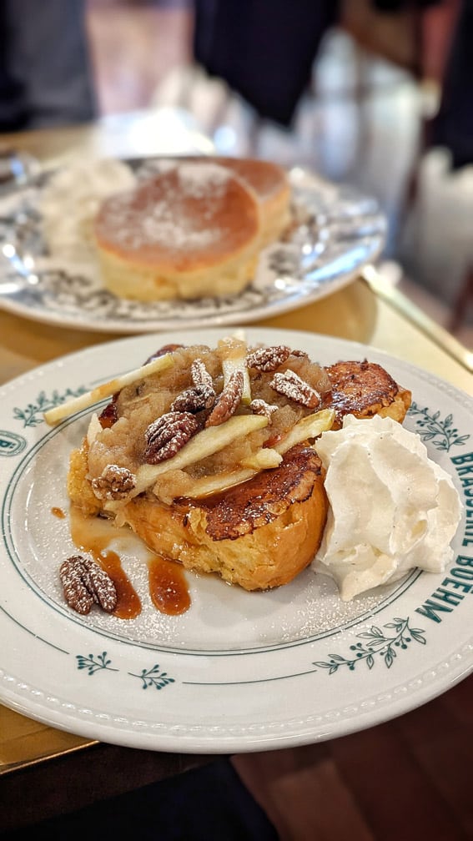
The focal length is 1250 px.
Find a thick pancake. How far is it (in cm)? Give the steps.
Pixel: (179, 234)
Opposite edges: (98, 256), (260, 213)
Span in pixels = sqrt((260 - 98)^2 + (256 - 213)^2) = 168 px
Physical span ≈ 10.1 cm
Distance from the camera = focal length * physical span / span in pixels = 1250 * 10.1 / 168 = 75.1 cm
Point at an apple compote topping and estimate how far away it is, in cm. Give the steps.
Pixel: (202, 415)
Opposite edges: (89, 469), (321, 369)
Span in pixels = sqrt((321 - 89)^2 + (469 - 369)^2) = 253 px
Physical span ≈ 11.0 cm
Distance from the camera = focal length * physical span / span in pixels = 1250 * 11.0 / 253 = 54.3 cm
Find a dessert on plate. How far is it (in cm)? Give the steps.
Pixel: (224, 455)
Opposite edges: (73, 503), (409, 395)
Span in pixels = sqrt((409 - 73)^2 + (503 - 395)^2) = 353 px
Physical span ≈ 15.0 cm
Distance from the camera = focal length * physical span / span in pixels = 1250 * 15.0 / 353 = 53.1 cm
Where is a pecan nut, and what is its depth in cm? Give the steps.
Pixel: (87, 586)
Opposite edges: (63, 561), (112, 611)
Span in pixels = sqrt((112 - 63)^2 + (611 - 561)^2) = 70 px
Physical span ≈ 2.8 cm
Distance from the camera = focal length * physical span / span in pixels = 1250 * 2.8 / 70 = 50.0 cm
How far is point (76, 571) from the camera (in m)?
0.501
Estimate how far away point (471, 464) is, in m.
0.551
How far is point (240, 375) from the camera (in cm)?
54.9
